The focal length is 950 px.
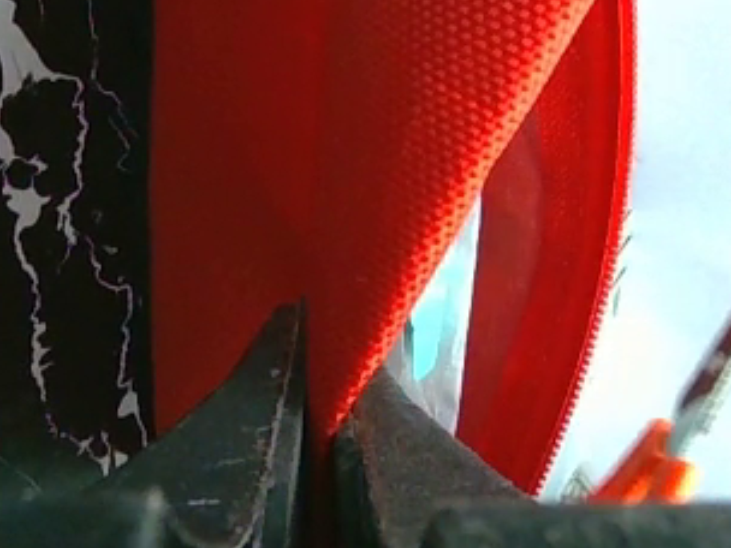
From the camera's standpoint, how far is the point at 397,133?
9.4 centimetres

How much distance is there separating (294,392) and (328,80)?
0.120 ft

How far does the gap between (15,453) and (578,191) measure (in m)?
0.133

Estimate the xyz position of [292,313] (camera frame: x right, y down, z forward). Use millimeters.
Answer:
(-11, 6, 140)

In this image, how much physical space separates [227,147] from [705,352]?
57.4 cm

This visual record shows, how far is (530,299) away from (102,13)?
0.102 m

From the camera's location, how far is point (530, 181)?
0.168 metres

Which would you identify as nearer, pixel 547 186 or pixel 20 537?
pixel 20 537

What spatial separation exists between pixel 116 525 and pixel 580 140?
14.2cm

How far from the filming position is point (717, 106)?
0.557 m

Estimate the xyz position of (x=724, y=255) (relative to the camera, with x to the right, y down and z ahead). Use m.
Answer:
(0.230, -0.012, 0.611)

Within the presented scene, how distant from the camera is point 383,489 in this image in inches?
3.18

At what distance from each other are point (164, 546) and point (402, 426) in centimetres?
6.1

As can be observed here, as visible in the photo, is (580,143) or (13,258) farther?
(13,258)

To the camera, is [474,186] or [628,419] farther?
[628,419]

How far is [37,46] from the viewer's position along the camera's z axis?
0.176 meters

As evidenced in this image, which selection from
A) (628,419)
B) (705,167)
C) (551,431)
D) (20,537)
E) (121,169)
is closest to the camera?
(20,537)

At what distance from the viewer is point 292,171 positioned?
12.7cm

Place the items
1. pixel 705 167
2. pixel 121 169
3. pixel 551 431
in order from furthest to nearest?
pixel 705 167
pixel 121 169
pixel 551 431

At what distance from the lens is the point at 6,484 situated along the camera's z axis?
0.683 ft

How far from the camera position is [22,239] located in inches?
7.43

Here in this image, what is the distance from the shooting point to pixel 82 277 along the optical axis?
20.8cm

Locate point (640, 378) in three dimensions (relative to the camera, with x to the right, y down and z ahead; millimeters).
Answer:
(199, 75, 696)
